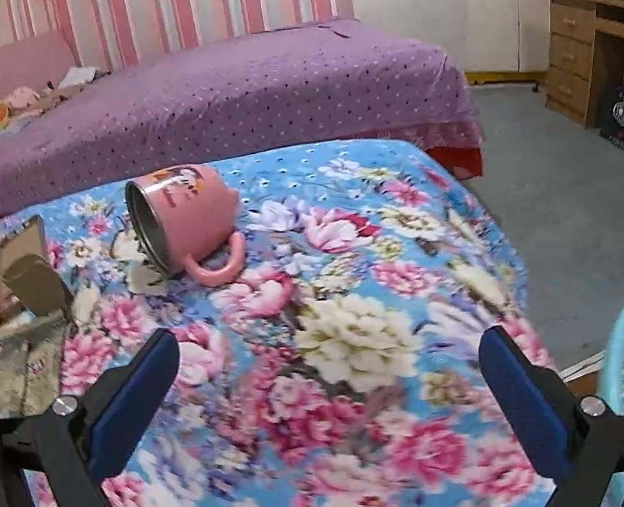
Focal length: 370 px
Give me the range from the camera to point 307,412. Tell me briefly.

Point 307,412 sits 17.3 cm from the camera.

need distance point 307,412 to point 450,417
Tell me briefly.

From point 307,412 to point 450,417 it is 7.0 cm.

the depth at point 435,328? Tell me briefly.

Looking through the camera, point 435,328 is about 19.0 cm away.

Report the depth value at point 386,17. Tell me briefly.

Measured from the camera, point 386,17 is 188.6 cm away.

What's the z-distance of point 330,292 from the camera? Tell me briefly.

Point 330,292 lies at roughly 22.6 cm from the camera.

Is point 367,431 nearer the camera than point 279,16 is? Yes or no?

yes

Guess how far point 450,417 is from the lens. Tell me briefly.

The estimated depth of point 450,417 from the camera is 15.3 cm.

